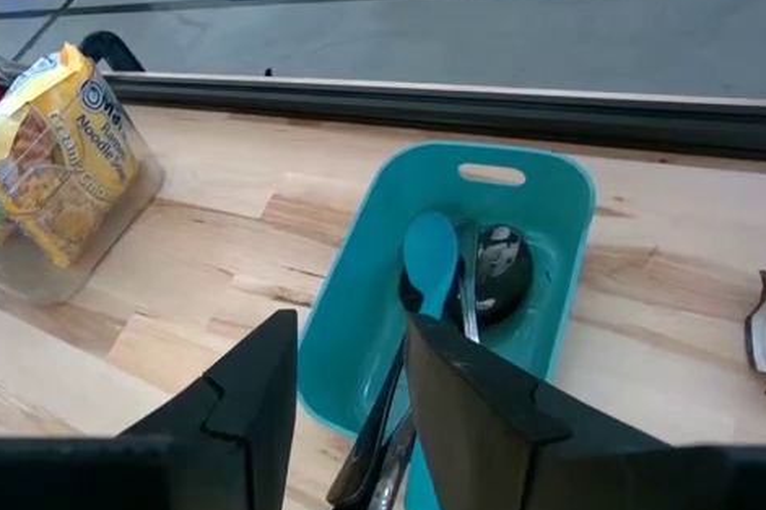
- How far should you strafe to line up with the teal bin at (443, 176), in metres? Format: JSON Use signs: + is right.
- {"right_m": 0.064}
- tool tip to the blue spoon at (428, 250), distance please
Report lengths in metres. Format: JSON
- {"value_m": 0.189}
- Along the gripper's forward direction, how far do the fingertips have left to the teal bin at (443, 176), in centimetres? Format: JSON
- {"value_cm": 18.7}
